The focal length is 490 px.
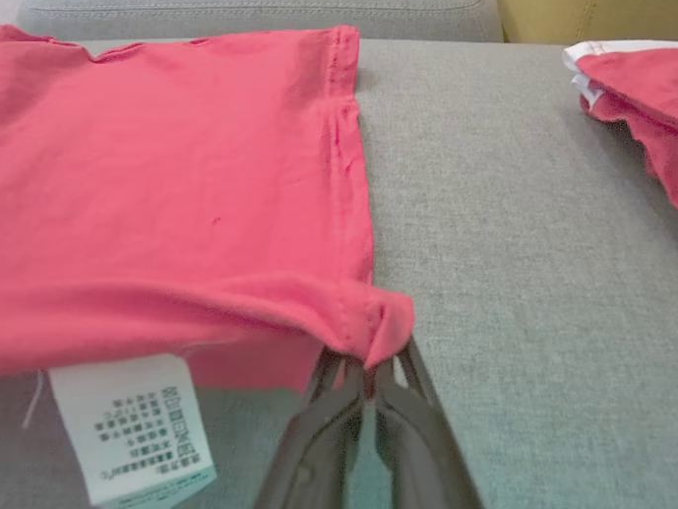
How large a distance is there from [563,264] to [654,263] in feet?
0.13

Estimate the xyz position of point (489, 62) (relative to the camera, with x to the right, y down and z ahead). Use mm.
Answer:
(102, -129, 330)

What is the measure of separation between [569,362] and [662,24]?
44.4 centimetres

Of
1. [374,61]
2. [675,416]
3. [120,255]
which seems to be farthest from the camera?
[374,61]

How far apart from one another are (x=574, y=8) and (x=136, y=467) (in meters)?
0.55

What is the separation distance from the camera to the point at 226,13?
20.46 inches

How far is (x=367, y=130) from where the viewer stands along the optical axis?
0.824 feet

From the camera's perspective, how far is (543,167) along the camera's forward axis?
0.760ft

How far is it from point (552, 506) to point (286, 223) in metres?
0.13

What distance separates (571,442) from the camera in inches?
5.56

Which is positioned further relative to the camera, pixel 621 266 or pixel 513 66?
pixel 513 66

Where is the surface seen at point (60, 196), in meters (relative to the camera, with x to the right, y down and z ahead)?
(-0.116, -0.024, 0.208)

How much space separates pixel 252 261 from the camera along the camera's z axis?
180 mm

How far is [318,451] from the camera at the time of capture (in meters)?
0.07

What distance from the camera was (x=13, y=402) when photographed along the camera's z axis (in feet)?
0.49

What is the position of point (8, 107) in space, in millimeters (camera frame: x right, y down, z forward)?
(-167, -74, 255)

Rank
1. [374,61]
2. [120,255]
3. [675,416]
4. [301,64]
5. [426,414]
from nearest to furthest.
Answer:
[426,414]
[675,416]
[120,255]
[301,64]
[374,61]

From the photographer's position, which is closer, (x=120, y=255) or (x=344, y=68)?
(x=120, y=255)

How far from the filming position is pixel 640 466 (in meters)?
0.14

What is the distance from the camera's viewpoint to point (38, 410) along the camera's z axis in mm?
149

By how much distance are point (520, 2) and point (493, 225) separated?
1.626 feet

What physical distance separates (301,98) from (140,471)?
20.2cm
